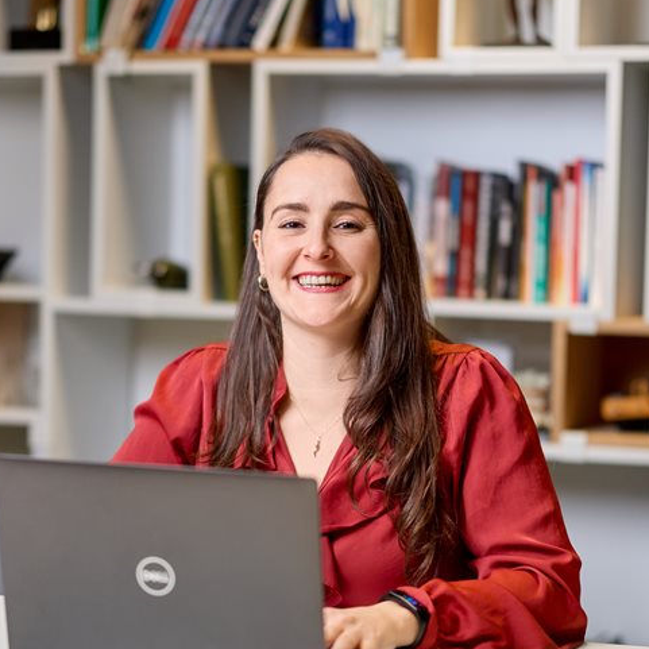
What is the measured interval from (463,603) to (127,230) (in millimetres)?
1951

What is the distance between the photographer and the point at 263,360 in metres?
1.98

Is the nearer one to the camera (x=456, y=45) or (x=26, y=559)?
(x=26, y=559)

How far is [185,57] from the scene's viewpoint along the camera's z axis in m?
3.10

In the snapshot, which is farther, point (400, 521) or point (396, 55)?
point (396, 55)

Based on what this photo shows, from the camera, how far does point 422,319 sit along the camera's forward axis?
1.93 meters

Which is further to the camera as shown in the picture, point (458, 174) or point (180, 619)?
point (458, 174)

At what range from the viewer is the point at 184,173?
136 inches

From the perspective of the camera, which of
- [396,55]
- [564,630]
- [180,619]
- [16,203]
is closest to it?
[180,619]

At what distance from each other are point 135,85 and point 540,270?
3.40 ft

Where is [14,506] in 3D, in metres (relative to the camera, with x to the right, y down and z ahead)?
(-0.30, 0.18, 1.37)

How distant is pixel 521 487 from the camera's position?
5.70ft

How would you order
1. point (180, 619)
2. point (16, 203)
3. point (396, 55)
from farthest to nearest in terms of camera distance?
1. point (16, 203)
2. point (396, 55)
3. point (180, 619)

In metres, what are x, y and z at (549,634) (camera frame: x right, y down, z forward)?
(0.25, 0.35, 1.60)

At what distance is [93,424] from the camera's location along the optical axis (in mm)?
3397

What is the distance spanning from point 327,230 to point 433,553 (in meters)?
0.45

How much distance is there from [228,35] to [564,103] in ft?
2.47

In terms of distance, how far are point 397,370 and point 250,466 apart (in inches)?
9.3

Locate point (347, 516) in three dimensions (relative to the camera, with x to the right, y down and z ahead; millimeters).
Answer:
(29, 244, 1804)

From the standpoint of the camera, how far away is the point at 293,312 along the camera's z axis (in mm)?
1882

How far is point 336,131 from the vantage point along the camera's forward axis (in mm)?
1924

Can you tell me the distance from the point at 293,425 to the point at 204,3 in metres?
1.45

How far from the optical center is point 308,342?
1933 millimetres
